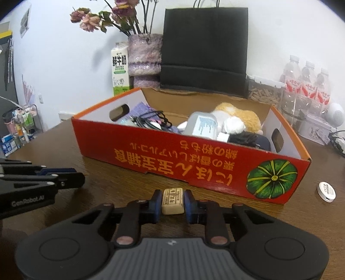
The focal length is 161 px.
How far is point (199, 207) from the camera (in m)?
0.101
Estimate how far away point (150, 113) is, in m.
0.309
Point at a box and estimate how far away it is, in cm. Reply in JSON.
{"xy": [172, 159], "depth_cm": 18.2}
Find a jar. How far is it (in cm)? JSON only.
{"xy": [262, 92], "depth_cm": 36.4}
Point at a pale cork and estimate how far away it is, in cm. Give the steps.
Location: (172, 201)
Edge pixels: (172, 187), (173, 214)
Size in pixels = √((173 - 172)² + (214 - 187)²) = 27 px
Actual size ≈ 2.6 cm
Depth = focal length × actual size / size in pixels = 161 × 2.6 / 27 = 15.5 cm
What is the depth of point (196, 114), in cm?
22.1
